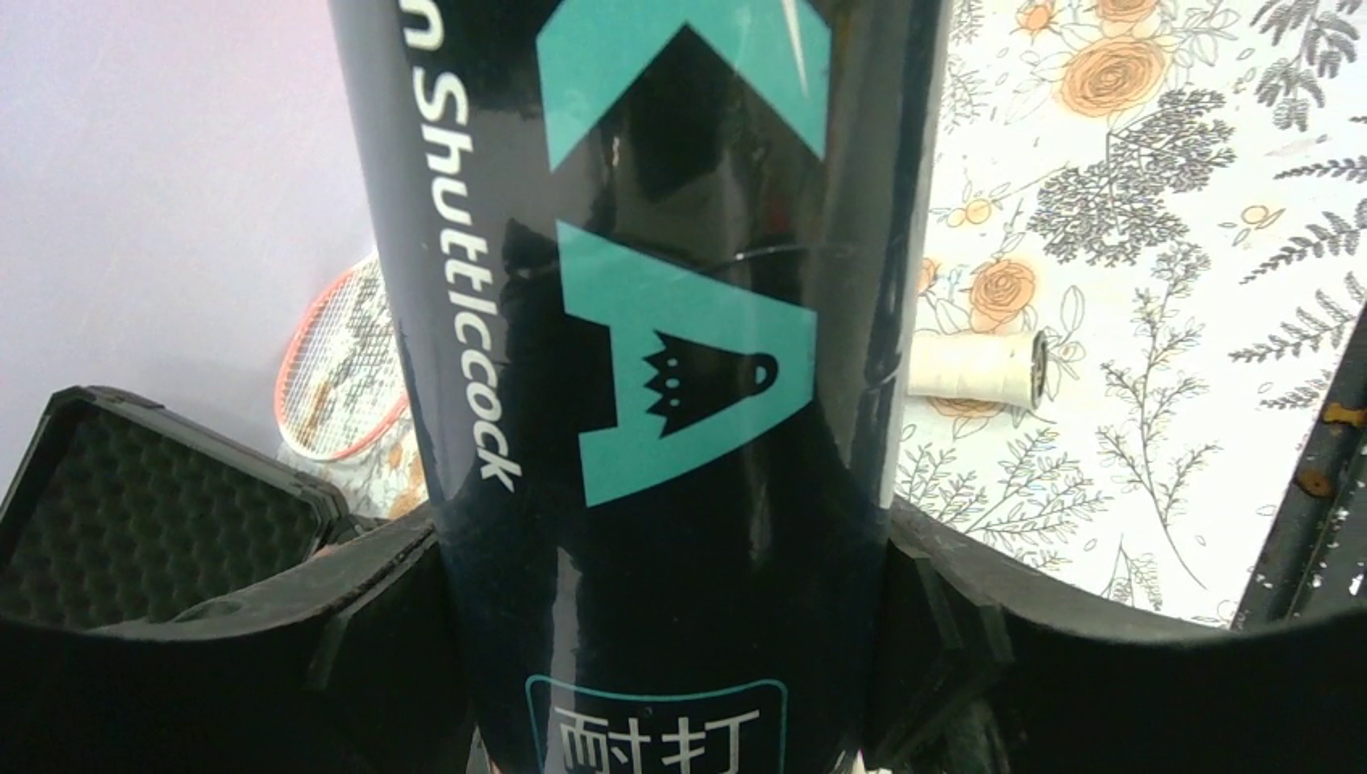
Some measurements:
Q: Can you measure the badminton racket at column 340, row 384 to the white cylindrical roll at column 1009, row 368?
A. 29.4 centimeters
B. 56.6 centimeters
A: B
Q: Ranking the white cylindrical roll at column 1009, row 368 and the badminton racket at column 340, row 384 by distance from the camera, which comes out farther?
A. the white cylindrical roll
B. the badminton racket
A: B
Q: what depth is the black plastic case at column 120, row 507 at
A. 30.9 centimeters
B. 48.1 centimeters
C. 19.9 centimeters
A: B
